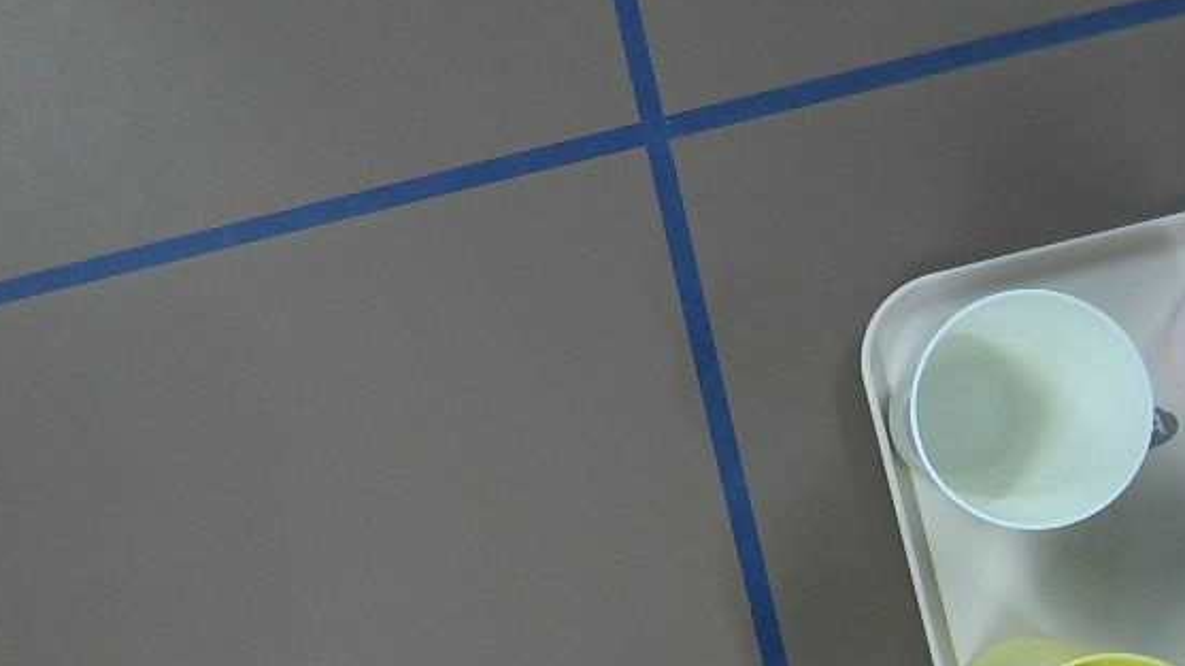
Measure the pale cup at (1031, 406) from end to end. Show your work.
Physical span ~ 8.4 cm
Edges: (1031, 290), (1031, 528)
Apparent span = 528 - 290 = 238 px
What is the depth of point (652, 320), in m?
0.410
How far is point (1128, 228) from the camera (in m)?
0.386
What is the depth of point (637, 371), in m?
0.411
